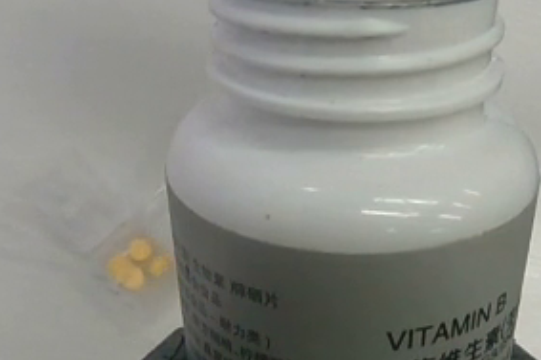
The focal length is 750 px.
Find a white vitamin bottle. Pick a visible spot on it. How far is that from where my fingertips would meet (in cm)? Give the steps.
Where the fingertips would meet: at (346, 349), depth ~ 14.9 cm
White vitamin bottle: at (348, 253), depth ~ 8.3 cm
Ahead = object depth - fingertip depth = 8.3 - 14.9 = -6.6 cm
Right of the fingertips ~ 0.2 cm
Down from the fingertips ~ -1.9 cm
Distance = sqrt(ahead**2 + right**2 + down**2) = sqrt((-6.6)**2 + 0.2**2 + (-1.9)**2) = 6.9 cm
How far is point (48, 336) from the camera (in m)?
0.326
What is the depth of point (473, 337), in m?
0.096
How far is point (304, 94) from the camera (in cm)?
8.2
